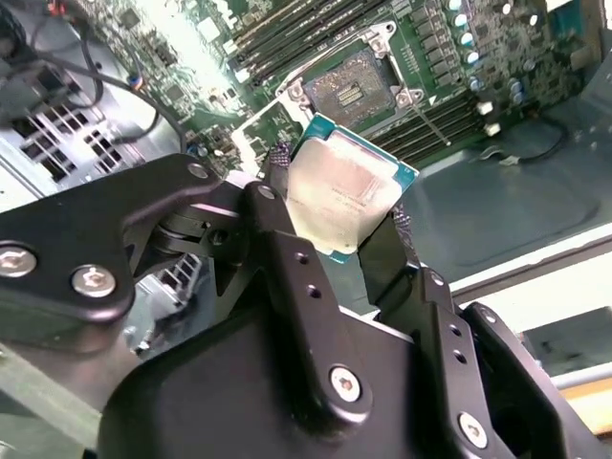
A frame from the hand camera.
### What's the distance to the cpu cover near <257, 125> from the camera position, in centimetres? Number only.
32.1

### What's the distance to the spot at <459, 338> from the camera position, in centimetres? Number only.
9.2

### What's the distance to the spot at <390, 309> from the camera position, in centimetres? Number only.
12.4

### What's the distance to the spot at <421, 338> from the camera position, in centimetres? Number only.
9.3

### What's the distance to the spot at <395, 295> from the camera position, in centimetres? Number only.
12.7

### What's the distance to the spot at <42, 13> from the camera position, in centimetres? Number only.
26.6

